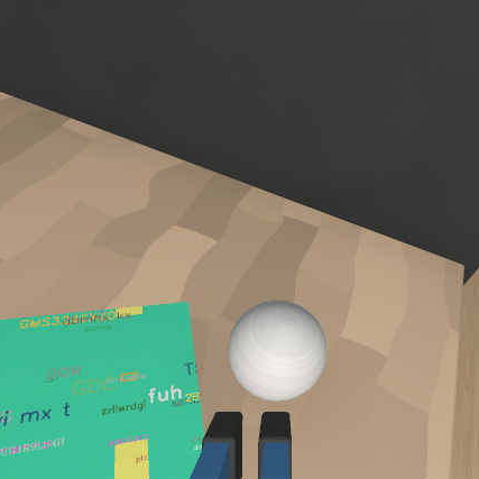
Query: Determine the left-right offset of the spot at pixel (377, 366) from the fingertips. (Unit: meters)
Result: Close to 0.076 meters right.
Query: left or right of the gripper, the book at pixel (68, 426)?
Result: Left.
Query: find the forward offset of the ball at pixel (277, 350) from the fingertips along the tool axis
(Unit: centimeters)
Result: About 5.8 centimeters, forward only.
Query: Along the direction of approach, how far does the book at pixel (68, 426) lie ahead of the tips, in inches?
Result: Around 2.2 inches forward.
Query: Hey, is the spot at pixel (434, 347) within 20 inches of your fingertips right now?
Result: Yes.
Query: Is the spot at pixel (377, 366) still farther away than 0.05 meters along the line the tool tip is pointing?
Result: Yes.
